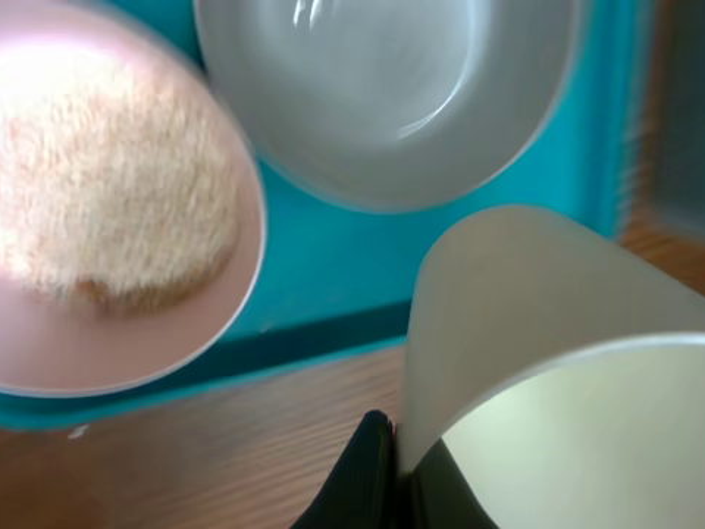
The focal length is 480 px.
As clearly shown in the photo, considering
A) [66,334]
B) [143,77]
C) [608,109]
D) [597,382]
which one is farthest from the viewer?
[608,109]

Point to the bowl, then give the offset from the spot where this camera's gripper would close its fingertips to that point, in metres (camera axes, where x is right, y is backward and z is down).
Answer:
(384,88), offset (0.004, -0.088, -0.101)

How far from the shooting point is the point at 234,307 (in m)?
0.170

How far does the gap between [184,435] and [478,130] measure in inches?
7.68

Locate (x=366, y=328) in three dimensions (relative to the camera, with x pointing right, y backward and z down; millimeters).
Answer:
(7, -222, 30)

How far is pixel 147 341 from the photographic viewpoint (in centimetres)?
17.8

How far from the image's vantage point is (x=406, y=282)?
0.224 meters

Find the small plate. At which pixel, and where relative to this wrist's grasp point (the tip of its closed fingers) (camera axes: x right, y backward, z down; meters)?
(238, 253), offset (-0.048, -0.079, -0.038)

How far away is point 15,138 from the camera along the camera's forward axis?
6.26 inches

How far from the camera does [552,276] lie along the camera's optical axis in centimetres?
8.8

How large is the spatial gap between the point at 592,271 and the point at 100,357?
162 mm

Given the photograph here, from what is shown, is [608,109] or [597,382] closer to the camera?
[597,382]

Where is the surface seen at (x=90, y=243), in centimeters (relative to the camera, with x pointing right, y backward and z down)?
(-9.4, -18.2, -0.8)

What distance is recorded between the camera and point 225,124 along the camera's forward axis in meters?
0.149

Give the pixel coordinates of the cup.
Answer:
[617, 366]

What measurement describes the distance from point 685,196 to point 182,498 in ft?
0.962

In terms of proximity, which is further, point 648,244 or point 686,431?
point 648,244

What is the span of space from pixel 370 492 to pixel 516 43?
0.548 ft

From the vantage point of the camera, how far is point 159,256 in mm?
186

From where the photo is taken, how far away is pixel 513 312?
0.081m
